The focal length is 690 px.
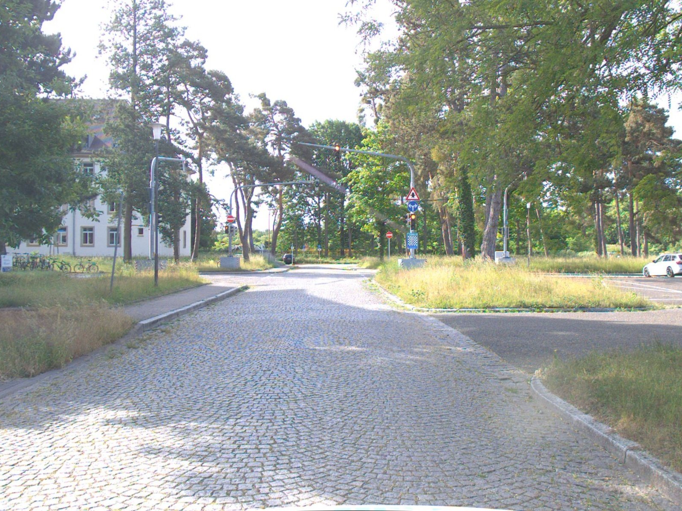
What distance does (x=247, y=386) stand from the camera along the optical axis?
791 cm

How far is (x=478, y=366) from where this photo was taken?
967 centimetres

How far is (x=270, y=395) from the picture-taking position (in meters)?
7.40

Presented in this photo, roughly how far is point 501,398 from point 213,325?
8163mm

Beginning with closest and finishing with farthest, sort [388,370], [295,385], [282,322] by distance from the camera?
[295,385], [388,370], [282,322]

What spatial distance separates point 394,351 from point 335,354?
1032 mm

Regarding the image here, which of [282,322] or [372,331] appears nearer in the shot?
[372,331]

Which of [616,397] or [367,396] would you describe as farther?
[367,396]

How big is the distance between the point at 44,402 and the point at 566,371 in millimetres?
5981

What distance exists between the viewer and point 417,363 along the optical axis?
9.66 metres

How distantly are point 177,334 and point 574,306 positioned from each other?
1119 cm

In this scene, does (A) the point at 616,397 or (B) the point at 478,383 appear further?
(B) the point at 478,383

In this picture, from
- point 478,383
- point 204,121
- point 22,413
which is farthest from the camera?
point 204,121

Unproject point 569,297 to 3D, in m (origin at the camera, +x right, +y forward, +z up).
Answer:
(6.43, 19.29, -1.11)

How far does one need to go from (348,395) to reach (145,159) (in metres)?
45.9

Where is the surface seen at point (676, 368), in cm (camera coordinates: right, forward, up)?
(372, 758, -119)

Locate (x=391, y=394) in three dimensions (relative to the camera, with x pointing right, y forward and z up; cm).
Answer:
(55, 747, -144)

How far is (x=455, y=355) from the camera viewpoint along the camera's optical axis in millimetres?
10820

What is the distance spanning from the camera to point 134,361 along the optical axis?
999 centimetres

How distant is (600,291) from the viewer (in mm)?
20021

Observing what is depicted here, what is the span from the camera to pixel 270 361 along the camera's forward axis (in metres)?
9.54

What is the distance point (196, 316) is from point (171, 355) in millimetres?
6610

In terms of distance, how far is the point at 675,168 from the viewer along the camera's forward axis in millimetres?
9323
